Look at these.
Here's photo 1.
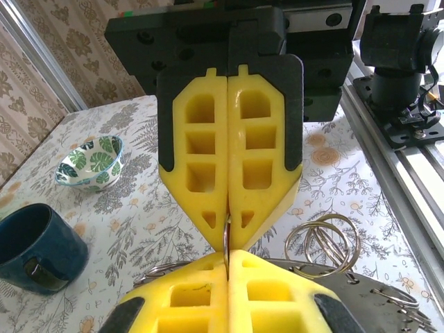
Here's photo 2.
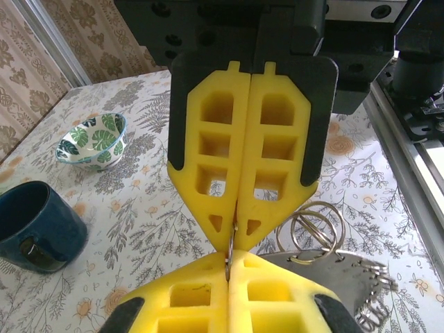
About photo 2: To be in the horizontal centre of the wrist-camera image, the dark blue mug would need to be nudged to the right.
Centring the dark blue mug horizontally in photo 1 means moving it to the right.
